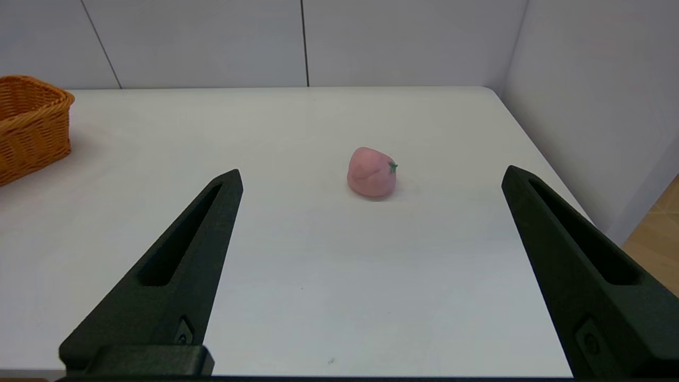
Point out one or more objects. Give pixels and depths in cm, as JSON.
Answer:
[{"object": "peach", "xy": [372, 173], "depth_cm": 37.5}]

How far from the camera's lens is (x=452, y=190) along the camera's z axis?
0.402m

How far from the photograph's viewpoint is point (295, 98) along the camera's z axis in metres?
0.622

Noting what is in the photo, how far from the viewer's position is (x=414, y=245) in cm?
33.8

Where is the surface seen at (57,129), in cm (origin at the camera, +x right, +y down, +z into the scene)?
(-37.7, -8.5, 45.4)

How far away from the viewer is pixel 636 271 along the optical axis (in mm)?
80

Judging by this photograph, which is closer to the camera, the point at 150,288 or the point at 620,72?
the point at 150,288

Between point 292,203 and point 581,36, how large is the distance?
0.413 meters

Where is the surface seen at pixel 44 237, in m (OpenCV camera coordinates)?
(-0.313, 0.047, 0.360)

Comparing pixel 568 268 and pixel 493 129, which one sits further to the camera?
pixel 493 129

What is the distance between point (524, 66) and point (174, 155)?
565 mm

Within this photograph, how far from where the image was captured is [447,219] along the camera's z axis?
14.38 inches

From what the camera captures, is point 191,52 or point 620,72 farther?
point 191,52

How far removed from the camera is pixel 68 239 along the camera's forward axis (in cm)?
35.6

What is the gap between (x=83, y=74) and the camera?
0.654 m

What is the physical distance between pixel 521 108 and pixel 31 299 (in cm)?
68.0

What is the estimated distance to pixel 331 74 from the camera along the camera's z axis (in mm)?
638

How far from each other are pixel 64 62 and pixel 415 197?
0.702 m
